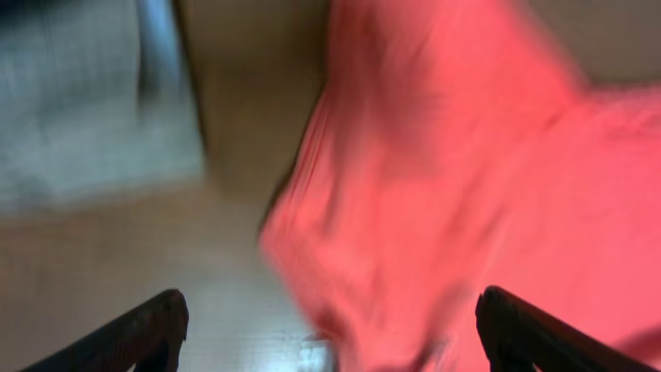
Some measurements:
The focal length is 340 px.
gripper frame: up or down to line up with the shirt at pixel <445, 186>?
down
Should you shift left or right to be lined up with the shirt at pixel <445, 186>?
right
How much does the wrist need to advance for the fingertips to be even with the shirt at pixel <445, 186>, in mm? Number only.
137
